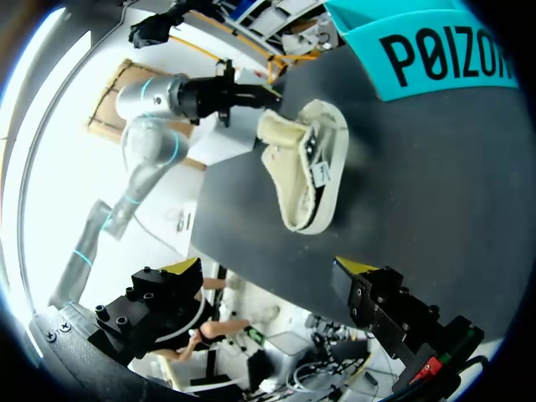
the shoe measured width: 5.1 in.
